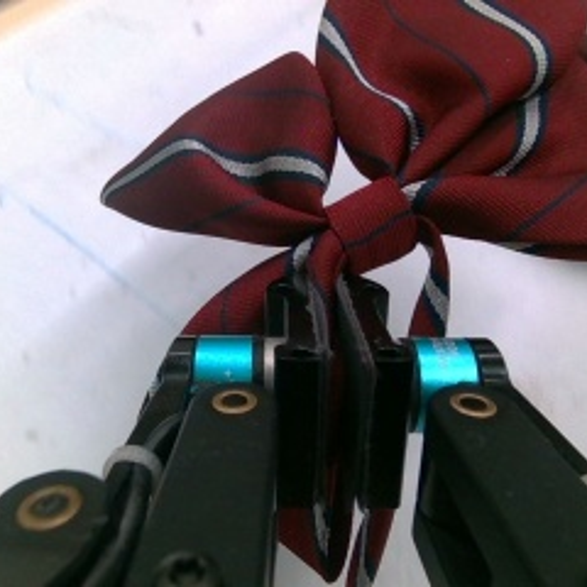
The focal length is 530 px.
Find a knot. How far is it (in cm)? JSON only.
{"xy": [370, 216], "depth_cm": 9.4}
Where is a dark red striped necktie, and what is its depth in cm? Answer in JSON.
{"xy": [529, 145], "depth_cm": 10.0}
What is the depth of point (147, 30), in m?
0.31
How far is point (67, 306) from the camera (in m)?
0.21
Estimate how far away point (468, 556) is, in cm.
6.7
